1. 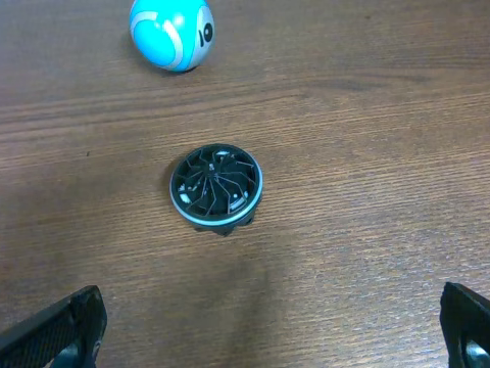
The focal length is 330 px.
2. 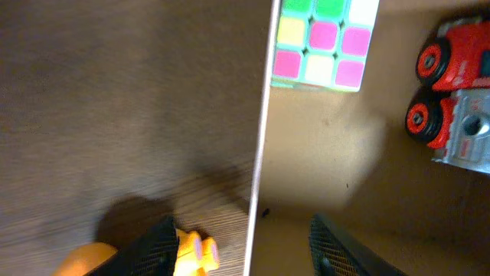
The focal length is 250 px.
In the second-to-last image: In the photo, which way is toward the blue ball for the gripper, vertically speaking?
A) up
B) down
A)
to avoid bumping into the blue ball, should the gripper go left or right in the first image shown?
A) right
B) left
A)
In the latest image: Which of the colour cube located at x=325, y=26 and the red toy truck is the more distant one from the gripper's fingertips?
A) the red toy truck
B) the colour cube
A)
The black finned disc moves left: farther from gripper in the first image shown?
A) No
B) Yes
B)
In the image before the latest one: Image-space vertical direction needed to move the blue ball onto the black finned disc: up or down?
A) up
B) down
B)
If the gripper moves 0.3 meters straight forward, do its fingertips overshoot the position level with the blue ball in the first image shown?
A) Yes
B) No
A)
